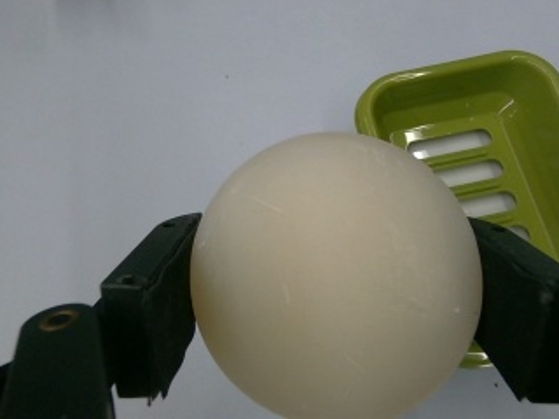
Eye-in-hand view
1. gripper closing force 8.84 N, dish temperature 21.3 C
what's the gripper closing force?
8.84 N
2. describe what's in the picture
A black gripper is holding a cream-white ball above a pale surface, with a green slotted dish partly visible behind it on the right.
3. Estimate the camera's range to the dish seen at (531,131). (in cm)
~17.6 cm.
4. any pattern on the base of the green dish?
A row of parallel slots
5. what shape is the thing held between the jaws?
Round, like a sphere
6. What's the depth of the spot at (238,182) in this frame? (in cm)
~8.0 cm.
